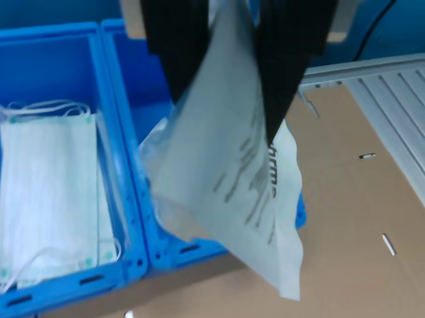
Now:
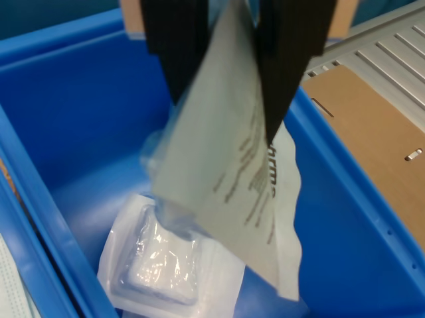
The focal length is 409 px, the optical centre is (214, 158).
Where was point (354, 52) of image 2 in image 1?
[358, 78]
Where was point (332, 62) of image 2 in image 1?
[337, 81]
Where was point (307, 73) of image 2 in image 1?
[314, 85]
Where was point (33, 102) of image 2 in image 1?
[127, 55]
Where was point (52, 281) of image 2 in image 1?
[117, 128]
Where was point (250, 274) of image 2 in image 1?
hidden
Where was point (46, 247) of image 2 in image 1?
[118, 115]
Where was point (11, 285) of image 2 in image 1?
[92, 149]
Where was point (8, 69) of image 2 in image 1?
[120, 35]
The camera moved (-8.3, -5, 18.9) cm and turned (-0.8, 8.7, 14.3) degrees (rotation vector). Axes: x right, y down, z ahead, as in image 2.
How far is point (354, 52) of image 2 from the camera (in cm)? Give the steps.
Same point in image 1: (358, 78)
Lens distortion: small
With the camera's turn undone = (358, 78) rotated by (0.8, -8.7, -14.3) degrees = (269, 51)
Disparity in x = 269 − 354 = -85 px
Pixels from centre = 269 − 214 = 55 px
Depth = (focal length × move right − pixels from centre × move ahead) / disparity = (409 × (-8.3) − 55 × 18.9) / (-85) = (-3394.7 − 1039.5) / (-85) = -4434.2 / (-85) = 52.2 cm
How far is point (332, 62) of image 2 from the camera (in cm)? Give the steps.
Same point in image 1: (337, 81)
Lens distortion: small
With the camera's turn undone = (337, 81) rotated by (0.8, -8.7, -14.3) degrees = (250, 58)
Disparity in x = 250 − 332 = -82 px
Pixels from centre = 250 − 214 = 36 px
Depth = (focal length × move right − pixels from centre × move ahead) / disparity = (409 × (-8.3) − 36 × 18.9) / (-82) = (-3394.7 − 680.4) / (-82) = -4075.1 / (-82) = 49.7 cm
